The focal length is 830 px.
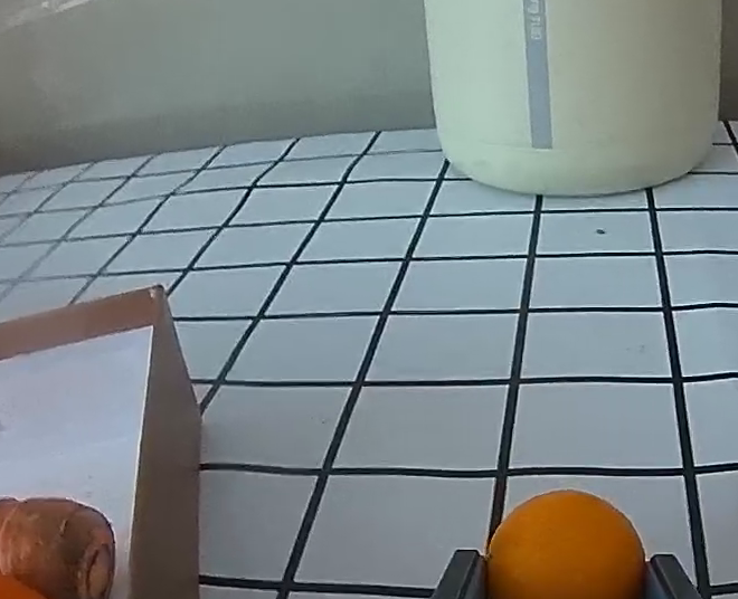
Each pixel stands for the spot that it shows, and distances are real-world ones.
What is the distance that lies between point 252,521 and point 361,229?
6.54 inches

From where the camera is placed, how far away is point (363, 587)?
17.9cm

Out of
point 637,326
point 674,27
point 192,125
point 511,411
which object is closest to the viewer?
point 511,411

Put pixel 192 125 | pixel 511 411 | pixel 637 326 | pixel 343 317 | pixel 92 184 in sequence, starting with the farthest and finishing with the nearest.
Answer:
pixel 192 125
pixel 92 184
pixel 343 317
pixel 637 326
pixel 511 411

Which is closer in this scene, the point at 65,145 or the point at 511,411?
the point at 511,411

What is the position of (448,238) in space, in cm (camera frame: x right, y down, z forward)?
(3.1, -2.4, 32.6)

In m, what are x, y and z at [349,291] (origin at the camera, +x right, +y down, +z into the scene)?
(-0.007, -0.003, 0.301)

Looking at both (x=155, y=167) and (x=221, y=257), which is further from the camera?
(x=155, y=167)

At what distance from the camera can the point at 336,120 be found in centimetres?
49.5

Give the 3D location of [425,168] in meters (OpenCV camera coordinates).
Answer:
(0.026, -0.063, 0.397)

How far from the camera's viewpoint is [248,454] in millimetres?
228

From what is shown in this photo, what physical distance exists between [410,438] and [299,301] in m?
0.09

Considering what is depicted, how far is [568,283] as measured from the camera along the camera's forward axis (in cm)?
28.1

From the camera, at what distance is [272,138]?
0.51 m

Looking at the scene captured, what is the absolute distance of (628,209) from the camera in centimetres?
32.4

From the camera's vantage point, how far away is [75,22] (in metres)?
0.51

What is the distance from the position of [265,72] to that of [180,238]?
0.16 m

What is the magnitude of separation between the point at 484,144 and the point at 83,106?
0.32 m

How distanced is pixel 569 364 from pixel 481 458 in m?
0.05

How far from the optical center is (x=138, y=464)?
0.16 m

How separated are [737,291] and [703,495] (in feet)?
0.33

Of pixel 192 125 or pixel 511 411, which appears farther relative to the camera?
pixel 192 125

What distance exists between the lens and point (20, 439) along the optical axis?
0.23 metres
